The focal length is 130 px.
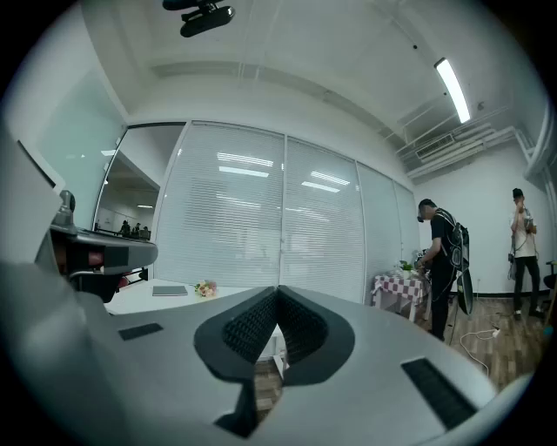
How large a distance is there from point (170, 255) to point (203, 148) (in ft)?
3.380

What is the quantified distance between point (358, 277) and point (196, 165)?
212.9 centimetres

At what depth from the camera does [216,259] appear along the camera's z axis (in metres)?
0.979

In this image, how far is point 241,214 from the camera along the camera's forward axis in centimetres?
110.2

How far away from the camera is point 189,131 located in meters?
1.058

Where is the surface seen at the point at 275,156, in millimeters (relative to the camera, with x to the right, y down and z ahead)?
(-38, -701, 1298)

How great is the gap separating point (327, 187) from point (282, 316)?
1.526 m

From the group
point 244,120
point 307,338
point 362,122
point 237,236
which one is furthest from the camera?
point 362,122

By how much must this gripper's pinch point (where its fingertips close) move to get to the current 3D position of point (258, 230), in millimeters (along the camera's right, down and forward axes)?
(-174, 14, 1013)

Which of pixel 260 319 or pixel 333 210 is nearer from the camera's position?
pixel 260 319

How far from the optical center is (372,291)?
136.4 cm

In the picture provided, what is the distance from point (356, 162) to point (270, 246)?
1.753m

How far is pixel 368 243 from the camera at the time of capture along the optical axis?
1.515 meters

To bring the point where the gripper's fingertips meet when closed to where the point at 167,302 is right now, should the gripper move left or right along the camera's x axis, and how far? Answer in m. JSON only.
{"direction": "left", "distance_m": 0.584}

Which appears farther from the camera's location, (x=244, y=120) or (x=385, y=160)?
(x=385, y=160)

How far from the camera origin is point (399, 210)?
6.349ft

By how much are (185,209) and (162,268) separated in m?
0.531

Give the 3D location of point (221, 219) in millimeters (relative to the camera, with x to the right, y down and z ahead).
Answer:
(-482, -30, 1045)

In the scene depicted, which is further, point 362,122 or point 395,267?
point 362,122

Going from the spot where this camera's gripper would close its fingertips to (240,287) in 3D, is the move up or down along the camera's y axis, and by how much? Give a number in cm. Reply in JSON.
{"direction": "down", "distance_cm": 47.4}

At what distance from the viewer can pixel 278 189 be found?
124.2cm

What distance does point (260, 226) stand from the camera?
3.715 feet

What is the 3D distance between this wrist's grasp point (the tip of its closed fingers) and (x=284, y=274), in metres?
1.096

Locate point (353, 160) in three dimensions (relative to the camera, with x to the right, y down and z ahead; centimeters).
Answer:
(111.1, -92.2, 169.0)

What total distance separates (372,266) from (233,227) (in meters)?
1.773

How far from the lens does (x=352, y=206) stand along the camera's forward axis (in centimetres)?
151.5

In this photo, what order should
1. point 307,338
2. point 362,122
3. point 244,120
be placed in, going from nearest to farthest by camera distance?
point 307,338, point 244,120, point 362,122
